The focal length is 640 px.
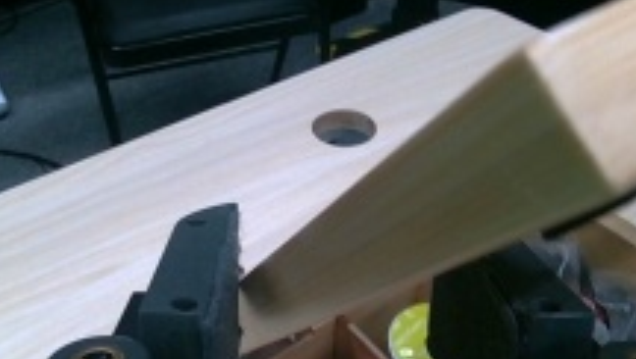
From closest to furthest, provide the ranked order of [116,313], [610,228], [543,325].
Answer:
[543,325], [610,228], [116,313]

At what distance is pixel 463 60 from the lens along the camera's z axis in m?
0.584

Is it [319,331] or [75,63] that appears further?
[75,63]

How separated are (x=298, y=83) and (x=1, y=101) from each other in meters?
1.318

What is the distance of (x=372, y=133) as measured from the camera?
19.68 inches

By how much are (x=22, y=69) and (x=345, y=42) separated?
924mm

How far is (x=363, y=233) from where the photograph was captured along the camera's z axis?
0.071m

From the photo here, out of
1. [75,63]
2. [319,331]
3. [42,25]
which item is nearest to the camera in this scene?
[319,331]

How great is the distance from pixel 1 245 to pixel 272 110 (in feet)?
0.752

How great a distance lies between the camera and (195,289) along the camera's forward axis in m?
0.080

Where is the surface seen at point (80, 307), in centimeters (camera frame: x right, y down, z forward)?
(-13.8, 7.5, 36.1)

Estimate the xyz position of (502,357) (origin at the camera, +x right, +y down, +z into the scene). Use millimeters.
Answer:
(23, 22, 79)

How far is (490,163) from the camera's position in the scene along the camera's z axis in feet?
0.168

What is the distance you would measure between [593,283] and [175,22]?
3.084 ft

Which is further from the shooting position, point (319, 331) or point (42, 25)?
point (42, 25)

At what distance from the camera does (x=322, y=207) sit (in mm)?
433

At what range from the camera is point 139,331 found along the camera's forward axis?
0.244 feet

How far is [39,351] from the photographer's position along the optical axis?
0.336m

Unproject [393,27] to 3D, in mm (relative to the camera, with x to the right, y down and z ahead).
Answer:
(186, -378, 1652)

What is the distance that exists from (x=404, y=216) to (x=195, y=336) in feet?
0.097

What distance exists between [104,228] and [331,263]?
363mm

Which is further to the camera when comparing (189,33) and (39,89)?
(39,89)

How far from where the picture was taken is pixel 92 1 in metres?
1.181
